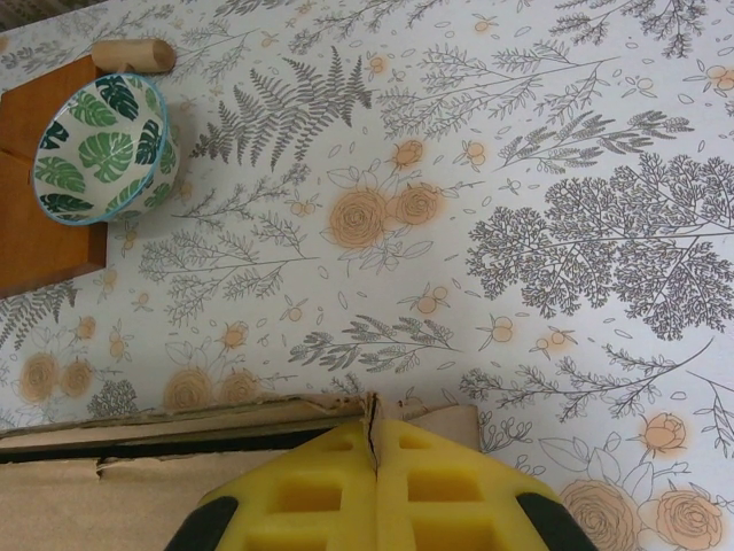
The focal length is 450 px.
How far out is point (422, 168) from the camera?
30.2 cm

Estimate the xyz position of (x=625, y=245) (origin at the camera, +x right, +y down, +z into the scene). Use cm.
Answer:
(14.5, -1.7, 25.2)

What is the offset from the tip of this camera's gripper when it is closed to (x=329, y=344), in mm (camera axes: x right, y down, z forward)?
(-27, 10, 197)

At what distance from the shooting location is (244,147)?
1.160 feet

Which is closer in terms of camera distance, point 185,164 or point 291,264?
point 291,264

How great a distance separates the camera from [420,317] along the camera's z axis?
0.909 feet

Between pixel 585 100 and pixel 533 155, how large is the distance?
0.157 feet

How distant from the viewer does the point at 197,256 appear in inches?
13.40

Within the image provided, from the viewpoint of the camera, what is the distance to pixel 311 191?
0.324 m

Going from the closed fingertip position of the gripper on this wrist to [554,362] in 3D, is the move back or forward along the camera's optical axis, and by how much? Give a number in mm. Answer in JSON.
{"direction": "forward", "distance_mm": 155}

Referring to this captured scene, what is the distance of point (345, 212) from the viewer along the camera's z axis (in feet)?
1.022

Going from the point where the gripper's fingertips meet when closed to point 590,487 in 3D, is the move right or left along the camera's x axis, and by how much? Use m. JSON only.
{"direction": "right", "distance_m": 0.112}

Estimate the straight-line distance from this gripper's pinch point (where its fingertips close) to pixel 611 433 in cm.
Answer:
19.2

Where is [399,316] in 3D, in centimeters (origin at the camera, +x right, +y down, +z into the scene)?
(1.8, 2.6, 28.1)

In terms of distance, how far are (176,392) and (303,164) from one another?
0.188 meters

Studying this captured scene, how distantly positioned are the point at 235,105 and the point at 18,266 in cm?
22.8

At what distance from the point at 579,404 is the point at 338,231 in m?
0.181

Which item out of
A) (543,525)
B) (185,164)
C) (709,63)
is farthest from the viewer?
(185,164)

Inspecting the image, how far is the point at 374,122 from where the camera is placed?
32.3 centimetres

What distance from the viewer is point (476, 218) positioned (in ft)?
0.926

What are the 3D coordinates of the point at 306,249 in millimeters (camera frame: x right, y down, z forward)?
(-44, -18, 313)

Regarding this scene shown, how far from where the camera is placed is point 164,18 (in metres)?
0.424

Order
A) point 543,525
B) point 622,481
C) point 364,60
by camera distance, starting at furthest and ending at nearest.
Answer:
point 364,60
point 622,481
point 543,525

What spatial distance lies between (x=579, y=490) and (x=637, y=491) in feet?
0.087

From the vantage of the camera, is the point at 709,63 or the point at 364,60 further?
the point at 364,60

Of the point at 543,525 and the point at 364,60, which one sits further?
the point at 364,60

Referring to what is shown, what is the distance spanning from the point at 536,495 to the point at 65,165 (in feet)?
1.350
